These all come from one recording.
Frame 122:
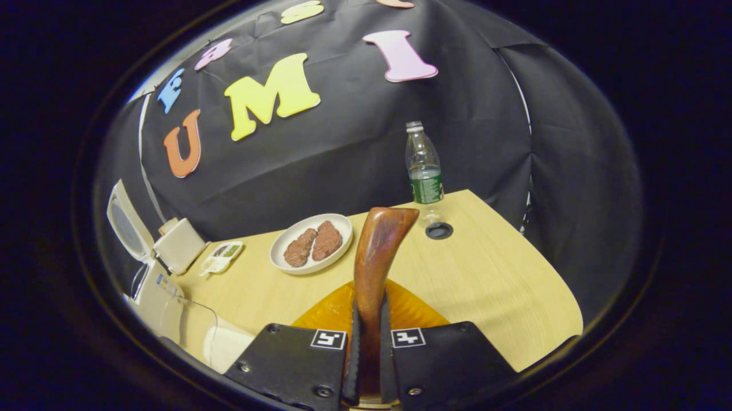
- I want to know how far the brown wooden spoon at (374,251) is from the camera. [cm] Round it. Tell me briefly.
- Roughly 9 cm from the viewpoint.
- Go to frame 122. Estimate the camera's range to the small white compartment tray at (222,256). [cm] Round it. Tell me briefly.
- Around 44 cm.
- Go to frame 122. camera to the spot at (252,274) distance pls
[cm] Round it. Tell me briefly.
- Approximately 35 cm.
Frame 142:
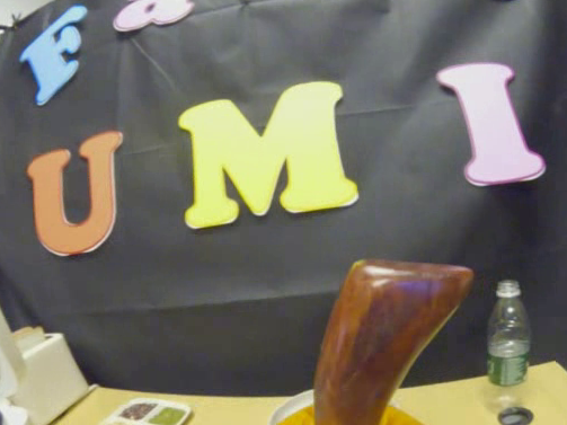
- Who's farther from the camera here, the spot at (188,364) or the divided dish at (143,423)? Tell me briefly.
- The spot at (188,364) is further.
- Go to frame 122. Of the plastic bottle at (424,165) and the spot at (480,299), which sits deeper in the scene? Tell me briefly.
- Looks like the plastic bottle at (424,165).
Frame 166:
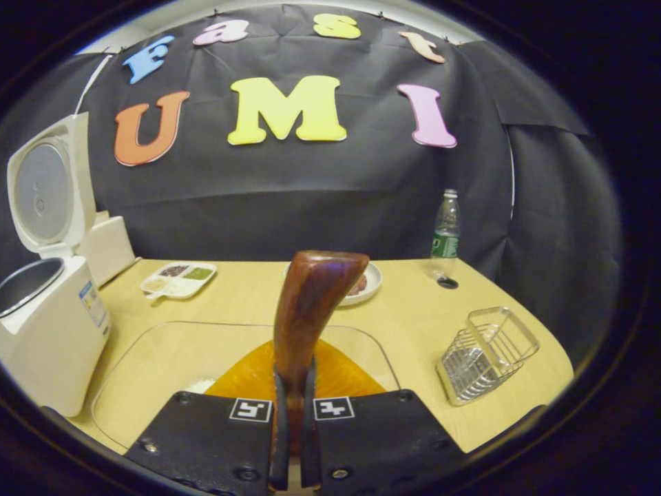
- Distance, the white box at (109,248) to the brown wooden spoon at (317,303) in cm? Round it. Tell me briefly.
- It comes to 64 cm.
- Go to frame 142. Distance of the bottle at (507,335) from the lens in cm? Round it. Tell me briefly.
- Approximately 41 cm.
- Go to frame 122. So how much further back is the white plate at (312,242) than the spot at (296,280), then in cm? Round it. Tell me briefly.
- It's 10 cm farther away.
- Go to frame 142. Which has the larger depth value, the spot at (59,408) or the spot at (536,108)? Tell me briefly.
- the spot at (536,108)
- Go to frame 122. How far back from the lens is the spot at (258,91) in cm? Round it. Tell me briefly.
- Looks like 42 cm.
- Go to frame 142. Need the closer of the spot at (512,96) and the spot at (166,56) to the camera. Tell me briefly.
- The spot at (512,96) is the nearer one.
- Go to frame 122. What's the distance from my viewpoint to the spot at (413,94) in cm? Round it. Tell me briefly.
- I'd estimate 46 cm.
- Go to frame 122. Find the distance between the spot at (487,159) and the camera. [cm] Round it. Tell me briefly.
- Roughly 56 cm from the viewpoint.
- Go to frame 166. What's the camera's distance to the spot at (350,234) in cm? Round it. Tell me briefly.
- 71 cm from the camera.
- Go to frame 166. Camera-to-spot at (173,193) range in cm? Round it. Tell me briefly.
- About 54 cm from the camera.
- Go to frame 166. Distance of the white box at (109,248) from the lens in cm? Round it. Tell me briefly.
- About 36 cm from the camera.
